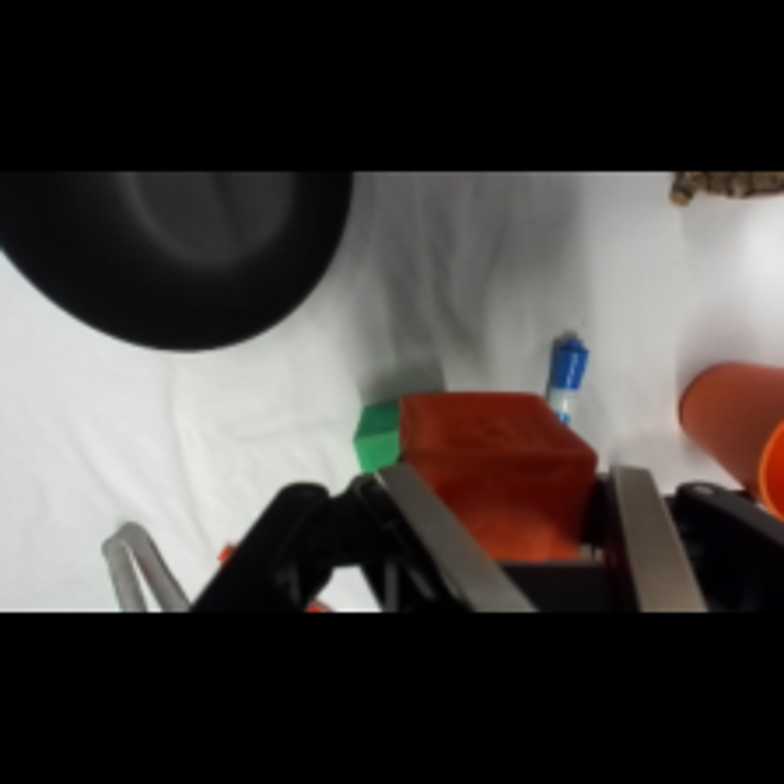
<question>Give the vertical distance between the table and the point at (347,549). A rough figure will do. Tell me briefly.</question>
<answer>Its height is 18 centimeters.</answer>
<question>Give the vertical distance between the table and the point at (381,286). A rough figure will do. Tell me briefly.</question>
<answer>Its height is 0 centimeters.</answer>
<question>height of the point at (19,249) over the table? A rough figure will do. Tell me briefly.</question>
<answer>It's 5 centimeters up.</answer>
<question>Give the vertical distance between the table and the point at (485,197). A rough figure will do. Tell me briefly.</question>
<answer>It's 0 centimeters up.</answer>
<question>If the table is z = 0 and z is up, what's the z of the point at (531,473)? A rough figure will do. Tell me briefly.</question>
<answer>It's 16 centimeters up.</answer>
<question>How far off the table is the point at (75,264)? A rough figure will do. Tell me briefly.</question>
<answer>Its height is 4 centimeters.</answer>
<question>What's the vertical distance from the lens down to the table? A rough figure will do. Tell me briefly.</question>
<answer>The camera is at 26 centimeters.</answer>
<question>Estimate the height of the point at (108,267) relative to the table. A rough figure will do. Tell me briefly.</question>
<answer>It's 3 centimeters up.</answer>
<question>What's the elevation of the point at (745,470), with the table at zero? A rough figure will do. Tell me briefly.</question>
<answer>Its height is 7 centimeters.</answer>
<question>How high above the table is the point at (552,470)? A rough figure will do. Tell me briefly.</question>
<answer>It's 16 centimeters up.</answer>
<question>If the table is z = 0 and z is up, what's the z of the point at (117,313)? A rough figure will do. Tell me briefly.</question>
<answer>Its height is 5 centimeters.</answer>
